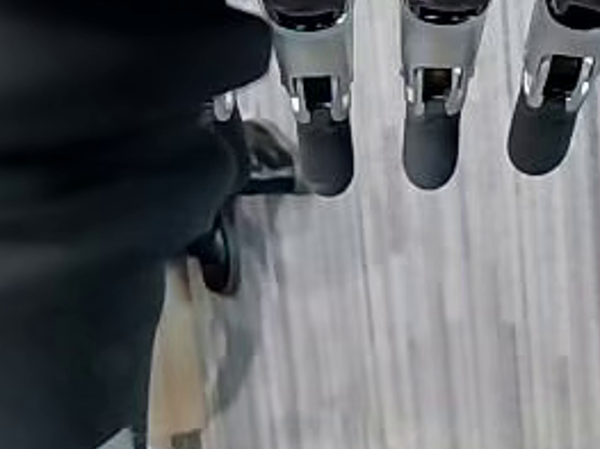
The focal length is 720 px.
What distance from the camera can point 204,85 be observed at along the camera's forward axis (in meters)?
0.06

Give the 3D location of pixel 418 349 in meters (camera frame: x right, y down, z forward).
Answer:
(0.147, 0.156, 0.873)

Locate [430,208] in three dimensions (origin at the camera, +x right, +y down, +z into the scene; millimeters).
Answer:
(152, -19, 827)

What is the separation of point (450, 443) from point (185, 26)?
86.2 centimetres

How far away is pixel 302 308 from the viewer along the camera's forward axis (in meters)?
1.05

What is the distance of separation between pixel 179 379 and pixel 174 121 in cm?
133.6

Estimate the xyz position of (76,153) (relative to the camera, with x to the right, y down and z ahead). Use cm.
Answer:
(-1.6, -0.5, 5.6)

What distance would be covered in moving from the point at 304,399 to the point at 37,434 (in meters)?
1.05

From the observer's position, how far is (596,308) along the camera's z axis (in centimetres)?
66.8

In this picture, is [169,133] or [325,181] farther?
[325,181]

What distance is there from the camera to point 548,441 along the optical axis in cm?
73.1

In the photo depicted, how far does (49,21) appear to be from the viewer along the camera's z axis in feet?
0.17

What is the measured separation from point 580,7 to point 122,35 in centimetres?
9.9

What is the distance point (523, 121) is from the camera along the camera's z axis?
167 mm

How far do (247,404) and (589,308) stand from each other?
27.30 inches

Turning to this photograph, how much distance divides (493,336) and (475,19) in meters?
0.67

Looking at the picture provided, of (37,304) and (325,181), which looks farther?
(325,181)

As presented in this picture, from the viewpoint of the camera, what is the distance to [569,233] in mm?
681

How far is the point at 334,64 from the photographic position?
0.531 feet

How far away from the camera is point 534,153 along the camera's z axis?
174mm
